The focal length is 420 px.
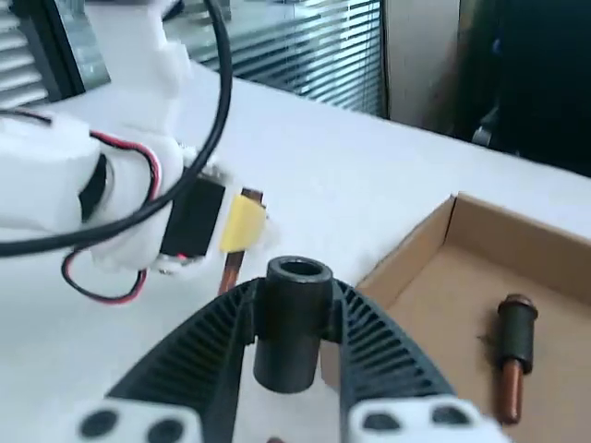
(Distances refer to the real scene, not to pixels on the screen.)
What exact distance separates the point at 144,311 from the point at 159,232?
15.2 cm

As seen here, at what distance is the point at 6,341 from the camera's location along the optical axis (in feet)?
0.832

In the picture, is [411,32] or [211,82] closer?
[211,82]

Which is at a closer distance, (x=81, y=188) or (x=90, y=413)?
(x=90, y=413)

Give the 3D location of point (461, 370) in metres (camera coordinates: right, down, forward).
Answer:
(0.084, 0.080, 0.225)

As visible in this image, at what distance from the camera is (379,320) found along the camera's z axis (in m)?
0.103

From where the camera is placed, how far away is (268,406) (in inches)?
8.42

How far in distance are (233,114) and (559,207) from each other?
366mm

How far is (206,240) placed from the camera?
0.154 m

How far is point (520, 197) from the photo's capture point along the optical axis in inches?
13.81

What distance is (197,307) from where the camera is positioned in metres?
0.269

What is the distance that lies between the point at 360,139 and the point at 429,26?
102.7cm

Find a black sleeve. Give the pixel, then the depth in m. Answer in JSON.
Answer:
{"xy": [294, 354], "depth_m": 0.116}

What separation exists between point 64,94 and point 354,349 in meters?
0.672

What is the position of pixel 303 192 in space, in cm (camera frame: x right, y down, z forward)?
(-0.2, -2.6, 37.1)

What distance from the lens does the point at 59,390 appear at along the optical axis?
22.6 cm

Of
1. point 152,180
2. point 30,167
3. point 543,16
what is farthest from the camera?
point 543,16

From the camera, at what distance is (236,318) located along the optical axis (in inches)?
4.13
